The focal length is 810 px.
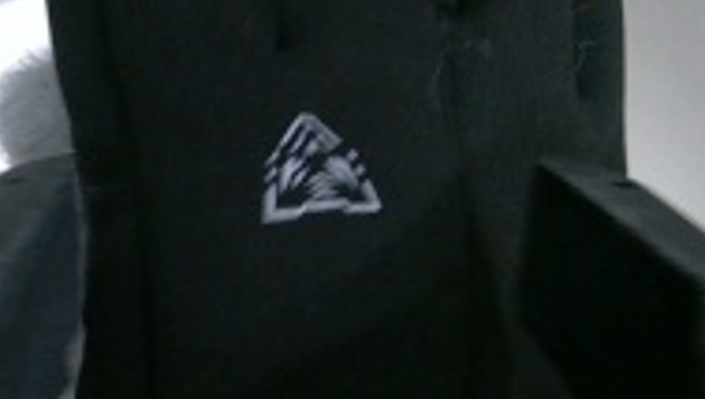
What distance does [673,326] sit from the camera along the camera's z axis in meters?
0.08

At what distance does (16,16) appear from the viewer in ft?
0.66

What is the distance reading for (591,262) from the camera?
0.09 m

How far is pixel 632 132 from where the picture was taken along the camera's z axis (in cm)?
23.3

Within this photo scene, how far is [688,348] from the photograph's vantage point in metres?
0.08

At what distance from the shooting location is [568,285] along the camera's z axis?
0.10m
